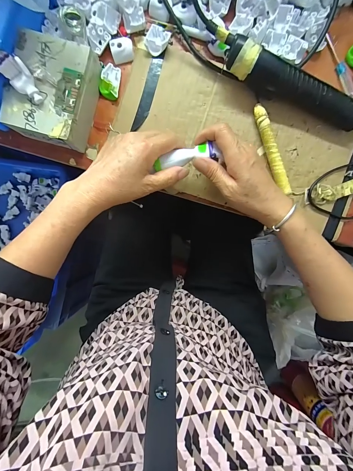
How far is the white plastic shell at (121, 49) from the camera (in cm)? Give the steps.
Edge pixels: (119, 37), (125, 63)
Actual span ≈ 3.8 cm
Apparent span = sqrt((125 - 119)^2 + (63 - 37)^2) = 27 px
Focal length ≈ 220 px
Depth = focal length * actual span / apparent span = 220 * 3.8 / 27 = 31.0 cm
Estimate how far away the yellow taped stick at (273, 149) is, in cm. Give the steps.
Edge pixels: (257, 103), (287, 194)
Actual span ≈ 13.7 cm
Apparent span = sqrt((287 - 257)^2 + (194 - 103)^2) = 96 px
Depth = focal length * actual span / apparent span = 220 * 13.7 / 96 = 31.4 cm
